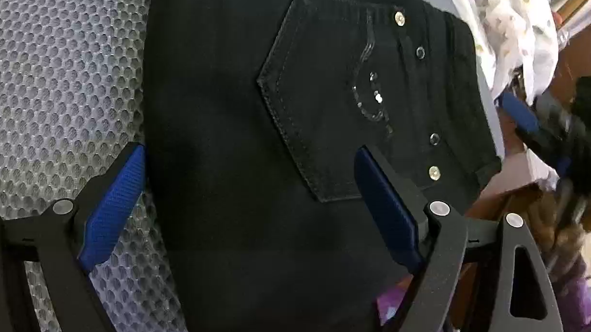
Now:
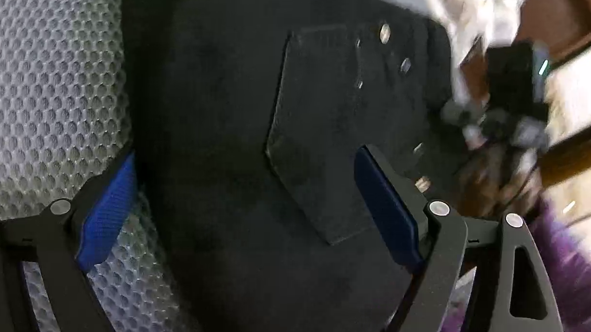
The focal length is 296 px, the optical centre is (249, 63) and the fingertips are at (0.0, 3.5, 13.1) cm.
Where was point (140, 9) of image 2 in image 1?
out of view
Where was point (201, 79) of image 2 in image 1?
[206, 26]
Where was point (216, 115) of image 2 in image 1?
[214, 56]
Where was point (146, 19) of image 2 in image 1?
out of view
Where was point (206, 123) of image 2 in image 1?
[202, 63]
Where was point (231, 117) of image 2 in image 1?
[227, 56]
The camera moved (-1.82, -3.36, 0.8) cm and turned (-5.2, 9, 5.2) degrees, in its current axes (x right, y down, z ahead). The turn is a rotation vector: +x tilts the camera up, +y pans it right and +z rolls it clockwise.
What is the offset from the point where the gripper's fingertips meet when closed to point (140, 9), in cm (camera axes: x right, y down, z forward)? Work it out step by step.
In image 1: out of view, so can't triangulate
Depth ≈ 11.9 cm
Right of the camera ≈ -4.7 cm
Down from the camera ≈ -2.3 cm
From the fingertips = (right, down, depth) - fingertips = (-4.7, -2.3, 11.9) - (0.0, 3.5, 13.1) = (-4.7, -5.8, -1.2) cm
Between the fingers? no
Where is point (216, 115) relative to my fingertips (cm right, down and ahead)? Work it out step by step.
In image 1: (214, 56)
Lens distortion: small
Without the rotation = (214, 56) rotated by (5.2, -9, -5.2) degrees = (163, 34)
Shift in y = 34 - 115 = -81 px
Pixels from centre = 34 - 63 = -29 px
Depth = (focal length × move down - pixels from centre × move ahead) / shift = (296 × (-3.36) - (-29) × 0.8) / (-81) = (-994.56 - (-23.2)) / (-81) = -971.36 / (-81) = 12.0 cm
Right of the camera = (x - centre x) × depth / focal length = (216 - 249) × 12.0 / 296 = -1.3 cm
Down from the camera = (y - centre y) × depth / focal length = (115 - 63) × 12.0 / 296 = 2.1 cm
From the fingertips = (right, down, depth) - fingertips = (-1.3, 2.1, 12.0) - (0.0, 3.5, 13.1) = (-1.3, -1.4, -1.1) cm
Between the fingers? maybe
